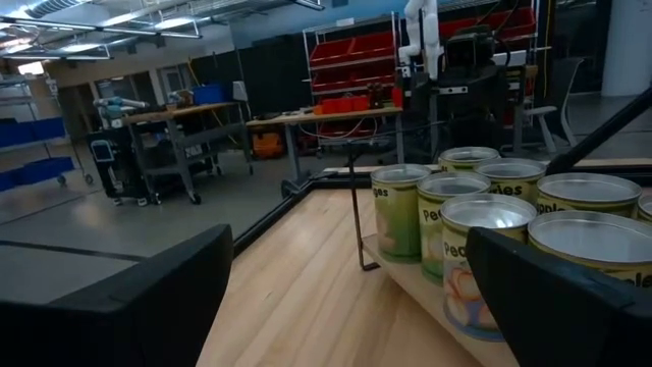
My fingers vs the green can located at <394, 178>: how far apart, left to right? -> 6.1 centimetres to the right to line up with the green can located at <394, 178>.
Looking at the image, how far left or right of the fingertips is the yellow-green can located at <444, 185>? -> I'd say 10.3 centimetres to the right.
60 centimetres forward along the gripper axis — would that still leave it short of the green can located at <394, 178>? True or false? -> false
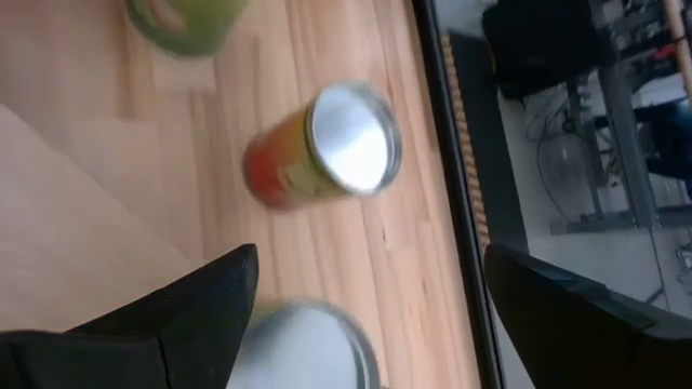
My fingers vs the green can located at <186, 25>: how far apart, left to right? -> 11.0 centimetres to the left to line up with the green can located at <186, 25>.
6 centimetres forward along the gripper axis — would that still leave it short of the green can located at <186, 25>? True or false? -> true
